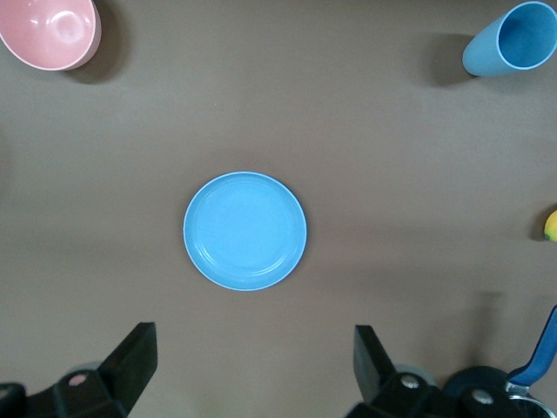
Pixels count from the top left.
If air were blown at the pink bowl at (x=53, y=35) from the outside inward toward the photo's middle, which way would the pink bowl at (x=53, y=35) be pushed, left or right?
right
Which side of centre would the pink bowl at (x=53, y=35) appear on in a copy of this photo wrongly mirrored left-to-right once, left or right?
right
